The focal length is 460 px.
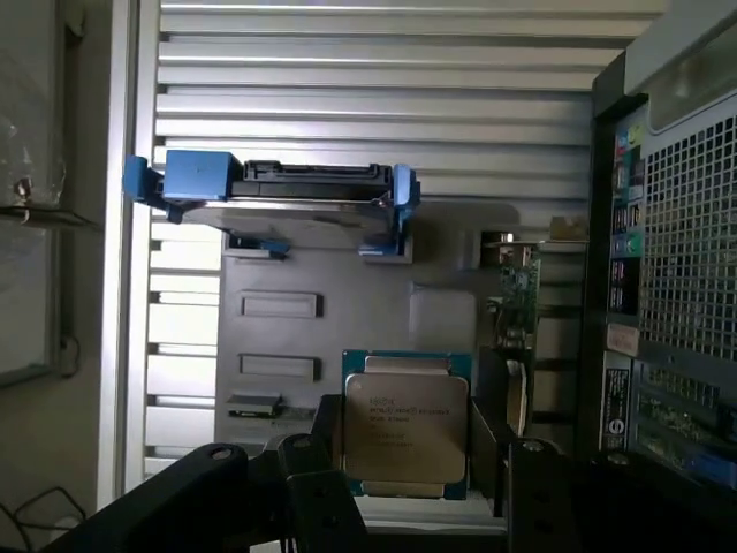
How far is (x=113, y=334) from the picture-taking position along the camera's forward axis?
347mm

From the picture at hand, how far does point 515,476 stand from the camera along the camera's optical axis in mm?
89

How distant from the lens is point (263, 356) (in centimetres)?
32.9

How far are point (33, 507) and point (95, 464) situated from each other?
21.0cm

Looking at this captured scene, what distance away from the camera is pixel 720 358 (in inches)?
8.04

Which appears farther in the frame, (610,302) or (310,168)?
(610,302)

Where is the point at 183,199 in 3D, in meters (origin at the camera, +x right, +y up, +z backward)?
(-0.075, 0.033, -0.184)

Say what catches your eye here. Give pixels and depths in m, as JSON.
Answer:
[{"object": "cpu", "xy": [405, 430], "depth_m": 0.139}]

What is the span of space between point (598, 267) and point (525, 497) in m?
0.272

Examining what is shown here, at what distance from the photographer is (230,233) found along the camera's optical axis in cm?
27.9

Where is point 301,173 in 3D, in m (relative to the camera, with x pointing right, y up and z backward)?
(-0.027, 0.044, -0.185)

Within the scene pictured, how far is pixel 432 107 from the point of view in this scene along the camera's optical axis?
335 millimetres

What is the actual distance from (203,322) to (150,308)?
0.142 feet

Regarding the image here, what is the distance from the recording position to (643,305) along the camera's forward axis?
269 millimetres

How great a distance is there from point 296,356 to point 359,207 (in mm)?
171

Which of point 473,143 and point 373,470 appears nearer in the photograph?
point 373,470

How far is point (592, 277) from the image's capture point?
0.315 m
